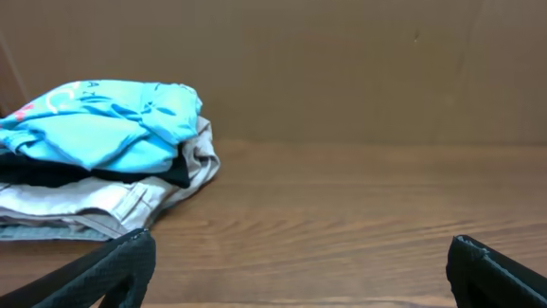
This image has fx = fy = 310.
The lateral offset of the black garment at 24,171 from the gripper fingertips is 12.1 in left.
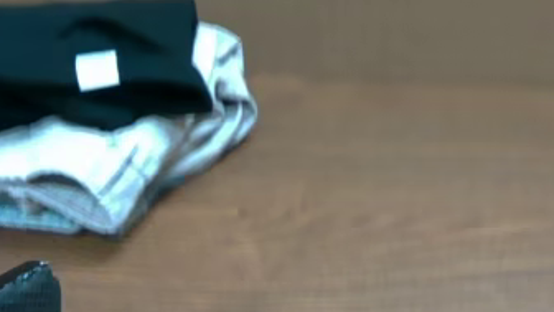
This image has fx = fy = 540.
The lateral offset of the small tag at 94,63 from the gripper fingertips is 6.1 in left.
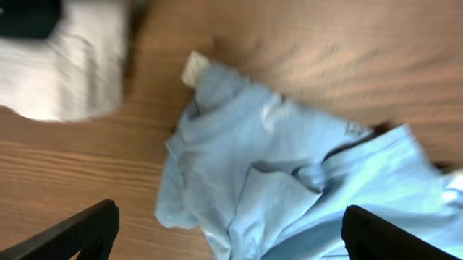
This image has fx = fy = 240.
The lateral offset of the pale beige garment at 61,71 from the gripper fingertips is 4.1 in left.
